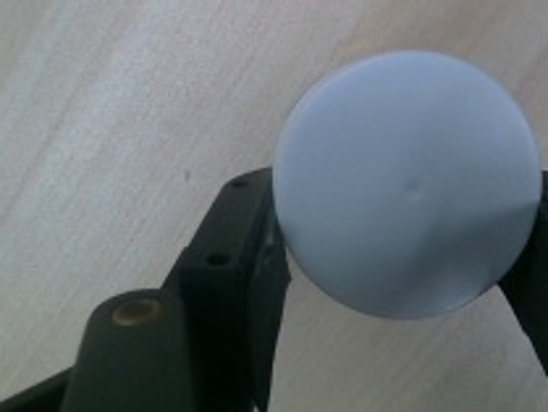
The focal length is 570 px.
the pale round cap located at <407, 200> camera distance ... 83mm
the surface at <260, 373> observed depth ... 81mm
farther from lens, the surface at <226, 316> or the surface at <148, 116> ... the surface at <148, 116>
distance camera to the surface at <274, 213> ... 92mm
camera depth of the surface at <284, 80> ... 133mm
the surface at <528, 40> distance to camera ... 129mm
the surface at <171, 334> camera distance ... 68mm
